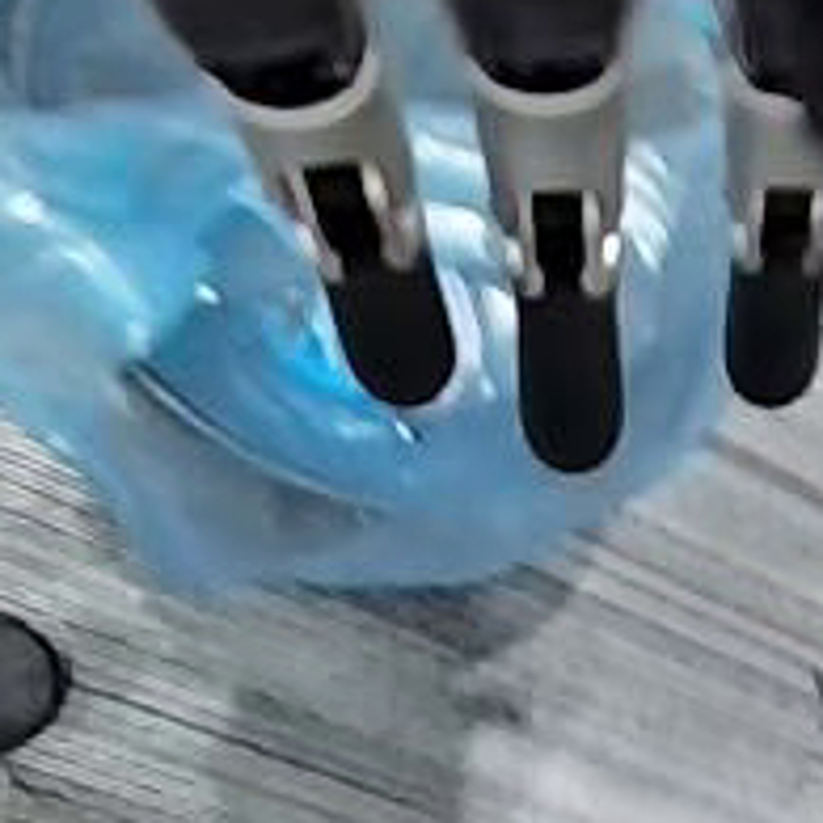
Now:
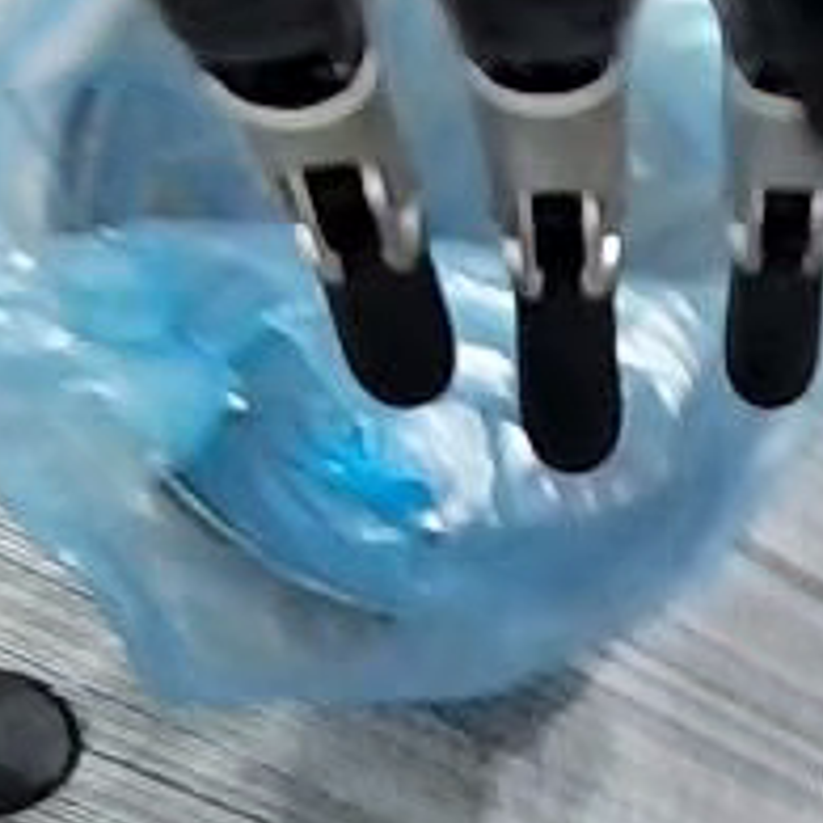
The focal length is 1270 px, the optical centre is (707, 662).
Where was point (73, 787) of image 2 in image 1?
[64, 723]
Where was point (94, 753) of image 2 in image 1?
[83, 688]
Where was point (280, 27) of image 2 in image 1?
on the gripper
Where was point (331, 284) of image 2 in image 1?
on the gripper
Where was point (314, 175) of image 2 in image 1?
on the gripper
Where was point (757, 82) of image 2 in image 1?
on the gripper
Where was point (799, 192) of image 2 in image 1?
on the gripper
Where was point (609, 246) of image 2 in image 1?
on the gripper
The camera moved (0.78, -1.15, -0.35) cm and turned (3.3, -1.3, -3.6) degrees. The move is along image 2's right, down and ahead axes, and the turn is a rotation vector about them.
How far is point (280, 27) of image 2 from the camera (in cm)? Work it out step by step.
In image 1: it moves with the camera, so can't triangulate
Estimated depth ≈ 10.0 cm
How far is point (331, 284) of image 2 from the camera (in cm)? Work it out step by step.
In image 1: it moves with the camera, so can't triangulate
Estimated depth ≈ 14.8 cm
